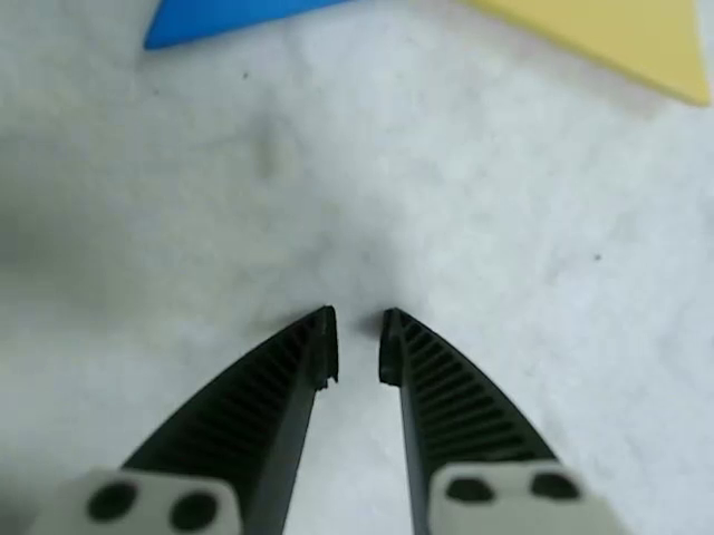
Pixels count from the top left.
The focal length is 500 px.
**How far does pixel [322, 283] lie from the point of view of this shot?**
The depth is 11.9 cm.

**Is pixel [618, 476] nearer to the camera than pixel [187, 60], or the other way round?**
Pixel [187, 60] is nearer the lens.

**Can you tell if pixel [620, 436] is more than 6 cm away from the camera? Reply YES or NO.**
YES.

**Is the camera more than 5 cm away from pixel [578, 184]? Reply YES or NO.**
YES.

